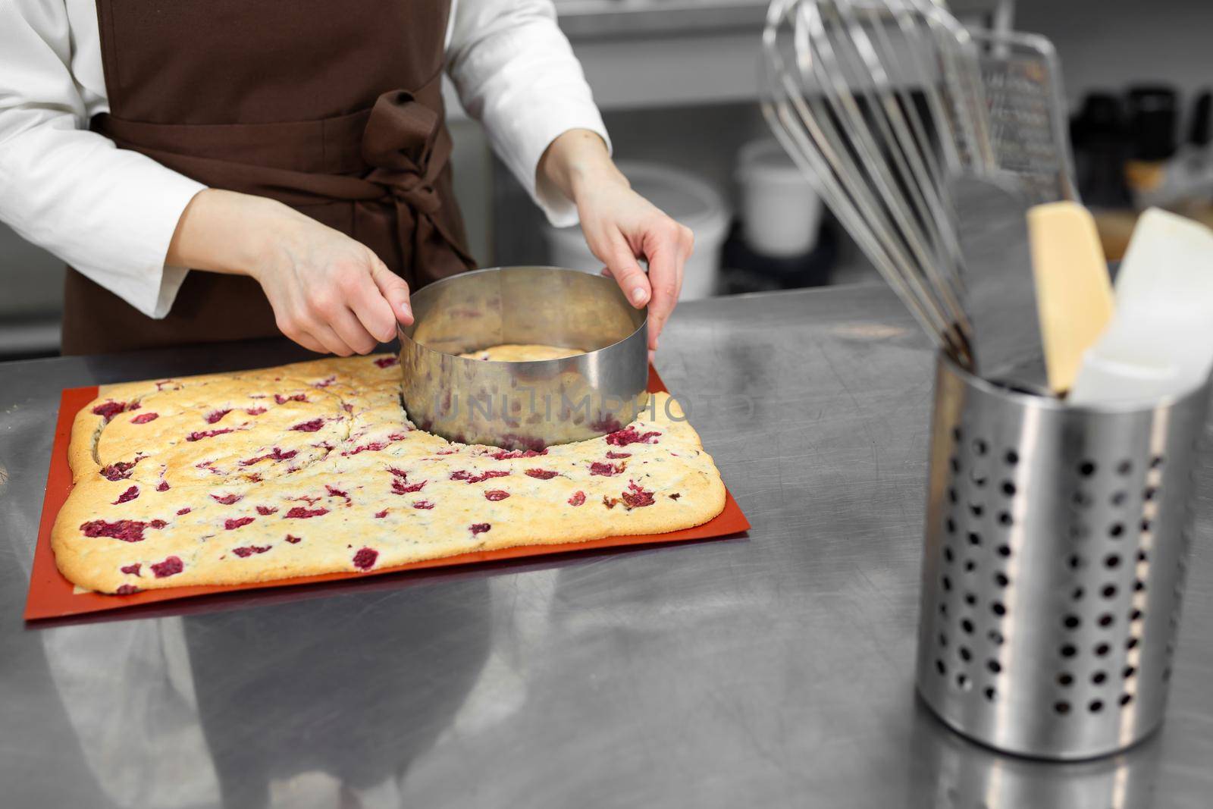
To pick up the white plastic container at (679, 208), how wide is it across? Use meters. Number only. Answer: 0.242
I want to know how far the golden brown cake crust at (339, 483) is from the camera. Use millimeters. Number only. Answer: 1087
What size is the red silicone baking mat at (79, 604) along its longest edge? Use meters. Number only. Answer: 0.417
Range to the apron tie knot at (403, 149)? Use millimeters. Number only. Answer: 1315
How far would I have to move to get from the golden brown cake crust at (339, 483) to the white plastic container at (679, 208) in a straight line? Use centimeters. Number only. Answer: 129.6
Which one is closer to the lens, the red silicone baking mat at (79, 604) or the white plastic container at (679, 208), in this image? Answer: red silicone baking mat
